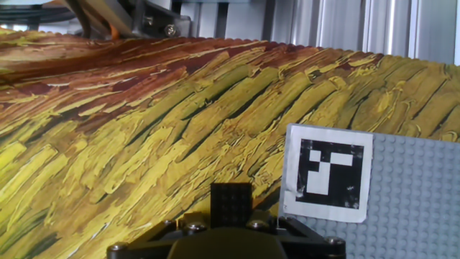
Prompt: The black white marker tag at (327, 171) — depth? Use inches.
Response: 10.2

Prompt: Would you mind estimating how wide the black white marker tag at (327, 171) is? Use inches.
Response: 2.7

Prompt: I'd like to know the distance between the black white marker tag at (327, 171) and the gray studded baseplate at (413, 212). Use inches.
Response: 2.9

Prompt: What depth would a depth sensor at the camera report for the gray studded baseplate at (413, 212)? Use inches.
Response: 10.1

